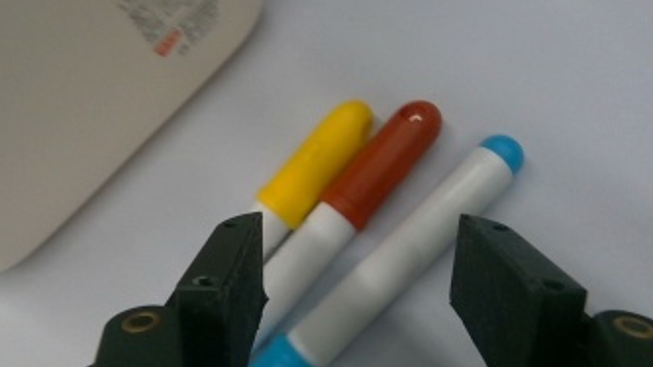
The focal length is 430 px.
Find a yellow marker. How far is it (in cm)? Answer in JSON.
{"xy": [291, 193], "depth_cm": 13.3}
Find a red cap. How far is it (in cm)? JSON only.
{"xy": [359, 189], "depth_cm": 13.1}
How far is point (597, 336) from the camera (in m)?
0.06
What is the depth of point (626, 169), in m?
0.13
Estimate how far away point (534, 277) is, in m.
0.07
